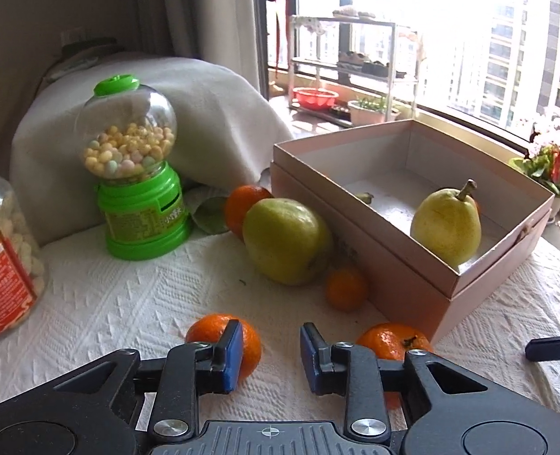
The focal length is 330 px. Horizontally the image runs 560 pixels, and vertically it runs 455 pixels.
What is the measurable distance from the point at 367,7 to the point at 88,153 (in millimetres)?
2118

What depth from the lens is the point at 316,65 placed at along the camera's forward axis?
2.163 meters

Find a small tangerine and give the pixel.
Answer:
(215, 335)

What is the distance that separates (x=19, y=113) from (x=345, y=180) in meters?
0.795

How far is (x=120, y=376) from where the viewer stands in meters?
0.074

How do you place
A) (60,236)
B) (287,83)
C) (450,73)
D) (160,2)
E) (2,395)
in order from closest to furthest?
(2,395) → (60,236) → (160,2) → (450,73) → (287,83)

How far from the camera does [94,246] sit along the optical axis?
0.927 feet

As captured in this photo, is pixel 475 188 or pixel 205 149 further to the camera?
pixel 205 149

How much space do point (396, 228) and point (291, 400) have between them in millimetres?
117

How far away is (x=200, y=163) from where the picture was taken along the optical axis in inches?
12.12

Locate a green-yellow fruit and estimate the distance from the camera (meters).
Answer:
[286, 240], 0.219 meters

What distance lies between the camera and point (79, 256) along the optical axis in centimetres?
27.2

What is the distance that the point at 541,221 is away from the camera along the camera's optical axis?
0.236m

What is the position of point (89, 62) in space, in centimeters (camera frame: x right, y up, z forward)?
(-33.4, 30.1, 47.7)

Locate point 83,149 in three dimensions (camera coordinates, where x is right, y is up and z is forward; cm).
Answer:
(-15.0, 6.3, 22.1)

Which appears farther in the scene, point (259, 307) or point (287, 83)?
point (287, 83)

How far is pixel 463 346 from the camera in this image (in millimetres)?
195

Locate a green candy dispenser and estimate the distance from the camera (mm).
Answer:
(138, 177), 248 mm

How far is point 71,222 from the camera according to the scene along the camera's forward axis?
0.945 feet

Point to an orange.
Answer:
(243, 206)

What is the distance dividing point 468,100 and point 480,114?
0.127 m
